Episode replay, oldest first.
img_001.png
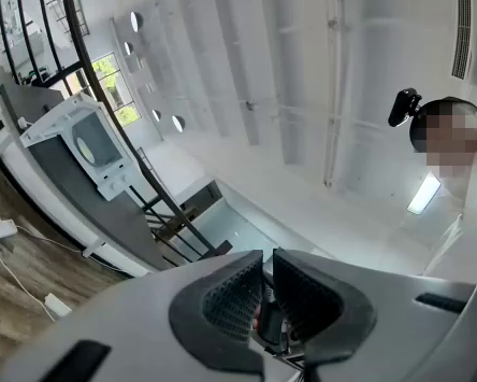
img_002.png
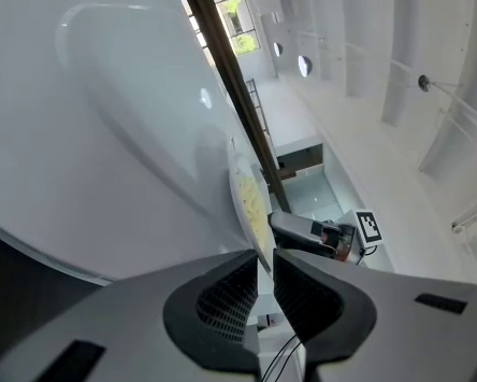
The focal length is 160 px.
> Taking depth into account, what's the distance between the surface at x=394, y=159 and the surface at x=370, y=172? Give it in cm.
59
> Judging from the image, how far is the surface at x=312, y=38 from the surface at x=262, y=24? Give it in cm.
249
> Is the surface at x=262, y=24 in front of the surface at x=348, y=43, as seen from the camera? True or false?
False.
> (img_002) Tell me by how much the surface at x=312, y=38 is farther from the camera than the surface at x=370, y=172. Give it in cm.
80
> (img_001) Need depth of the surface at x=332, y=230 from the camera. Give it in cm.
256
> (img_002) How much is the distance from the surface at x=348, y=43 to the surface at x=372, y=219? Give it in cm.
450
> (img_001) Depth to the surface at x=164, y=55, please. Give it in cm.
472
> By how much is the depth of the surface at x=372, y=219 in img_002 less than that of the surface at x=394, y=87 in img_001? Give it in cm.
99
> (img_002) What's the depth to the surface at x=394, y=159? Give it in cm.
223
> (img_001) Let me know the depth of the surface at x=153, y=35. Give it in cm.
430
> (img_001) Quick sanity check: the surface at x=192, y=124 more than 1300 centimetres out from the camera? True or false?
False.
